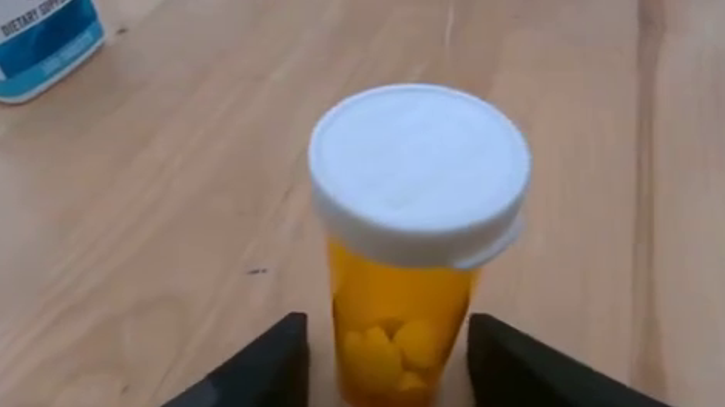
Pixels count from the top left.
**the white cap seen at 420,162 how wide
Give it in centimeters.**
2.4 cm.

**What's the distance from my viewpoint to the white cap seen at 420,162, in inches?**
2.2 in.

